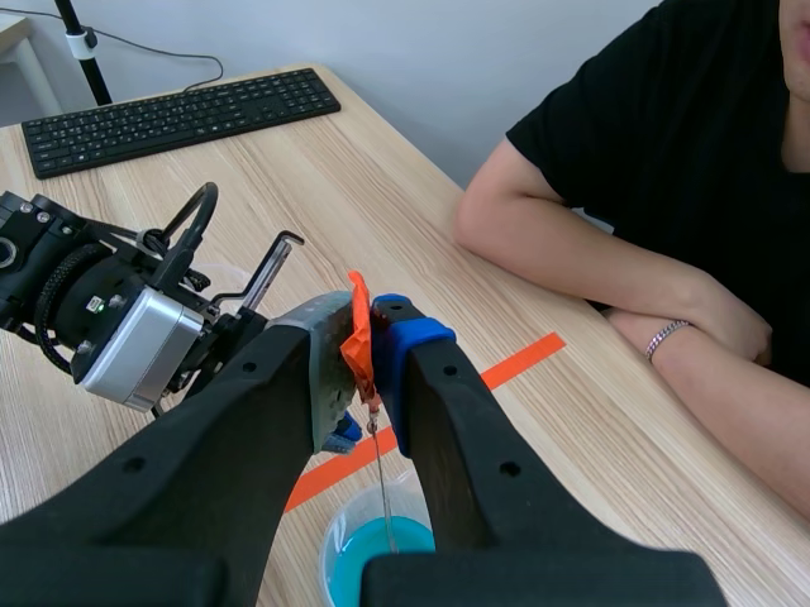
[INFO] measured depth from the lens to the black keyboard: 654 millimetres
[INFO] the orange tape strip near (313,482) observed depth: 401 millimetres
